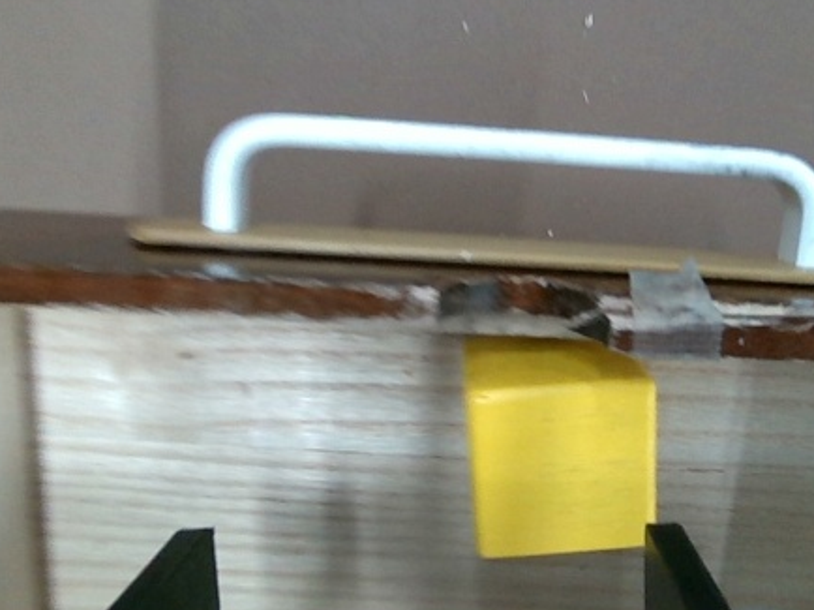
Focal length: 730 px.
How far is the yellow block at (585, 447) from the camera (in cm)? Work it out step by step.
Physical span ~ 4.9 cm
Opposite edges: (467, 447), (657, 447)
Apparent span = 657 - 467 = 190 px
Depth = focal length * physical span / apparent span = 730 * 4.9 / 190 = 18.8 cm
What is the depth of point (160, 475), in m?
0.239
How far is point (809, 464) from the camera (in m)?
0.249
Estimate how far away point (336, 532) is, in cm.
24.7
